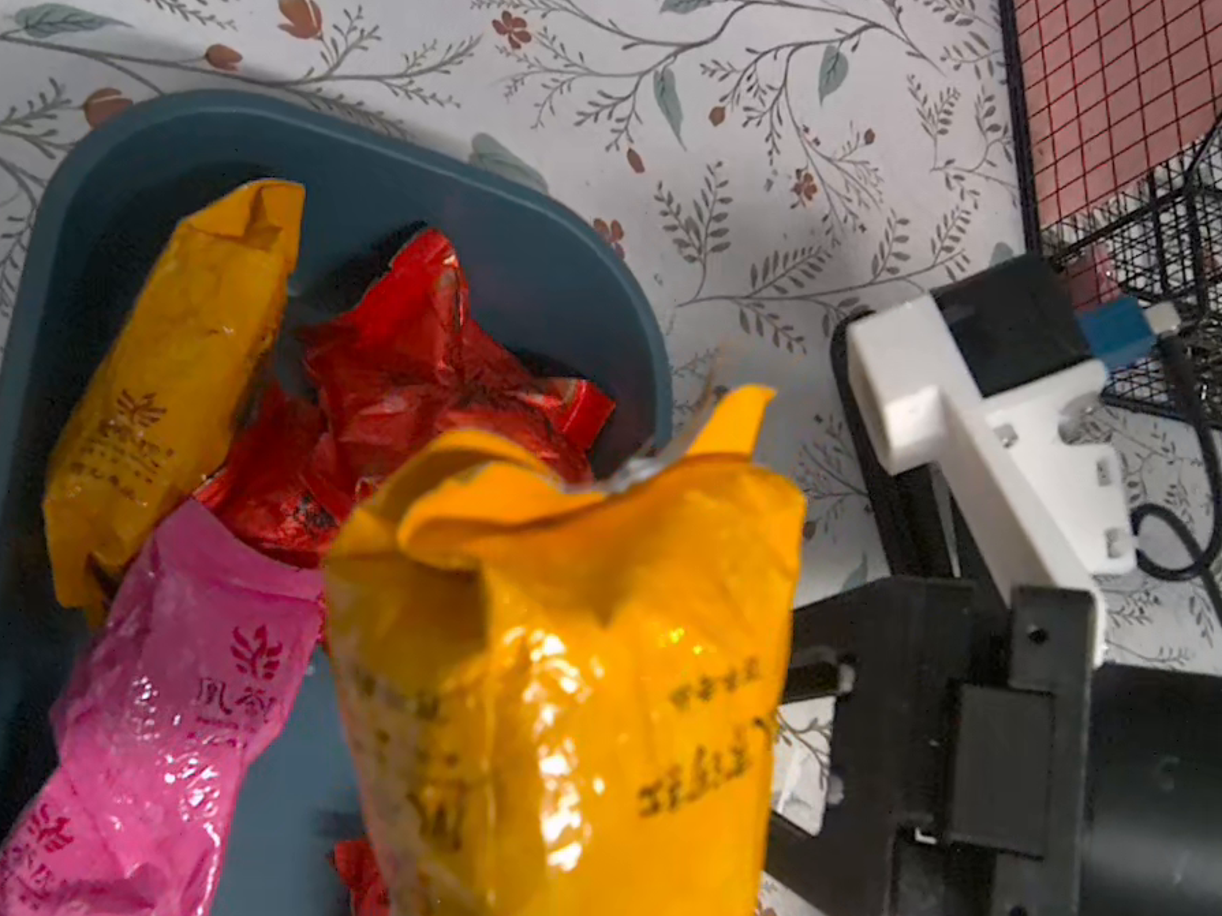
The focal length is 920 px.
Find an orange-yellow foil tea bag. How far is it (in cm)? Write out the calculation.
Pixel: (153, 419)
Endpoints: (58, 597), (288, 183)
Size in the image = sqrt((288 - 58)^2 + (597 - 183)^2) = 474 px
True size: about 11.0 cm
Distance = focal length * true size / size in the image = 920 * 11.0 / 474 = 21.4 cm
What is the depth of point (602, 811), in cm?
7.7
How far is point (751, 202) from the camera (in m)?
0.378
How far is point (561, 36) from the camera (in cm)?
35.3
